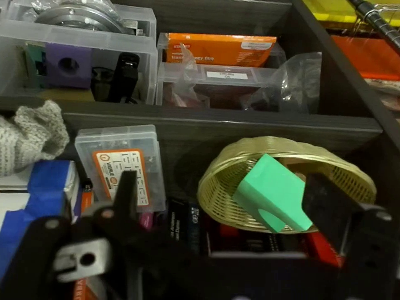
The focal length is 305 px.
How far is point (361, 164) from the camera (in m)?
0.422
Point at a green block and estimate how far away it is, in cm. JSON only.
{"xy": [273, 192], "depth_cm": 29.8}
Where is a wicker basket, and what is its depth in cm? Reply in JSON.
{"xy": [273, 146], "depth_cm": 35.2}
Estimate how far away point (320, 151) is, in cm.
35.6
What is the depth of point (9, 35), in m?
0.505
